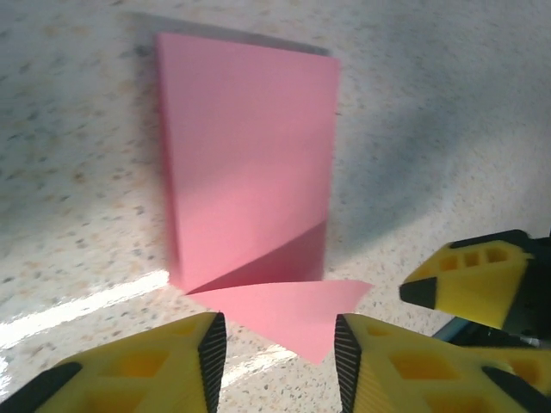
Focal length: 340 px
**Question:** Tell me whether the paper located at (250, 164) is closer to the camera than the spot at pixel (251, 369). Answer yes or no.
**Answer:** Yes.

